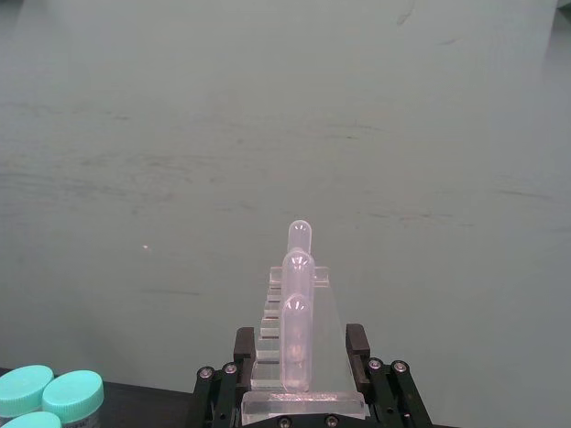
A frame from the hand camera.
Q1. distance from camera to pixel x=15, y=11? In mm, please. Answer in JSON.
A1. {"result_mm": 571}

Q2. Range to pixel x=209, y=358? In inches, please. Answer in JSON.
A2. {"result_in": 27.3}

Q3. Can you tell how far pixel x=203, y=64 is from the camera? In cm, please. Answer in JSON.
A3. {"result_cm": 54.9}

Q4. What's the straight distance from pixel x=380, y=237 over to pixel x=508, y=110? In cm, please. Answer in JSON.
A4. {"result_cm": 26.4}

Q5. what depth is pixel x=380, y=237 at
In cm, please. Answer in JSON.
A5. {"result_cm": 58.1}

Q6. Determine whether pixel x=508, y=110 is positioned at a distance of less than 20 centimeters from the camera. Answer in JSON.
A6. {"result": false}

